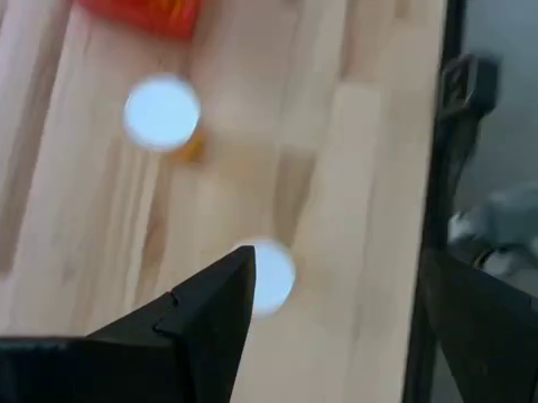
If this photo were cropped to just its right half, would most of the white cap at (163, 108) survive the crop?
no

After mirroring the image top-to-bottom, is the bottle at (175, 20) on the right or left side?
left

